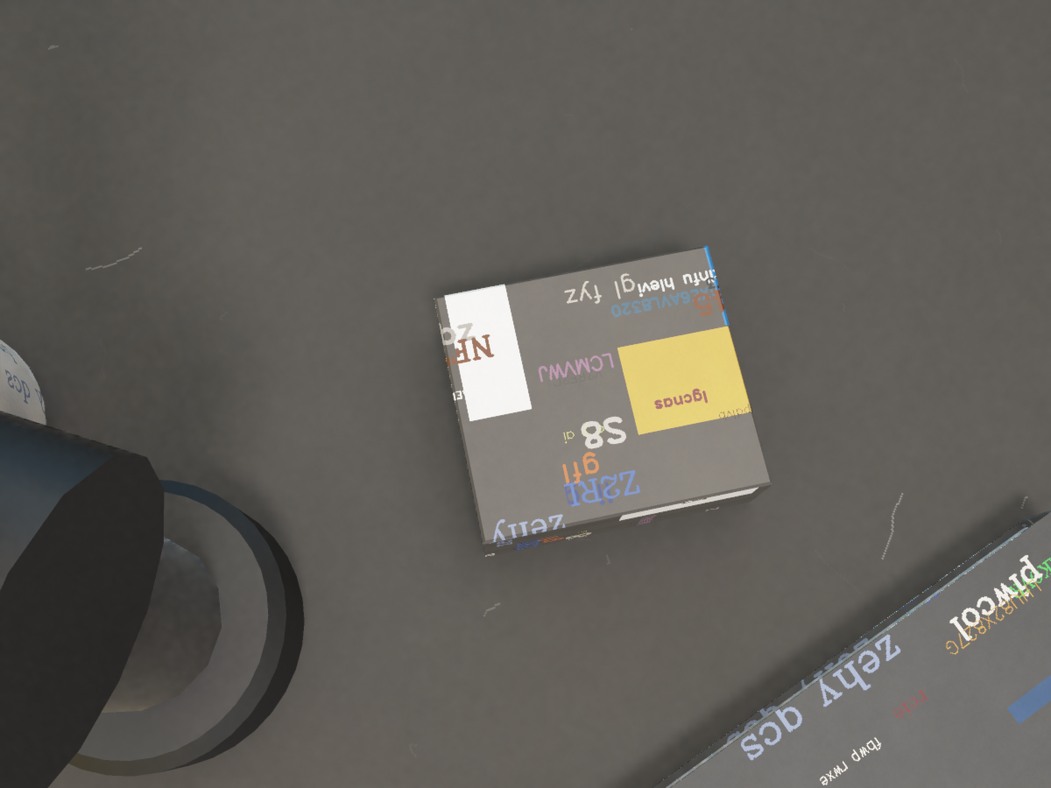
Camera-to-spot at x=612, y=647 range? Looks like 0.321 metres.
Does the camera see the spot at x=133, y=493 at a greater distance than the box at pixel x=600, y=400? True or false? False
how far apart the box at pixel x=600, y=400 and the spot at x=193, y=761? Straight line: 0.147 metres.
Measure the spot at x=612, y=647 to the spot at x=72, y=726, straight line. Estimated: 0.175 metres.
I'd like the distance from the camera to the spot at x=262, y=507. The camera is 0.330 metres from the spot at x=262, y=507.
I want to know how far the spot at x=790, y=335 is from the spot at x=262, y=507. Around 0.175 metres.
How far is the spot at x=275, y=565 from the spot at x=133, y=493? I'd say 0.123 metres.
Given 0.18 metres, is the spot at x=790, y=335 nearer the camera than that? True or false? False
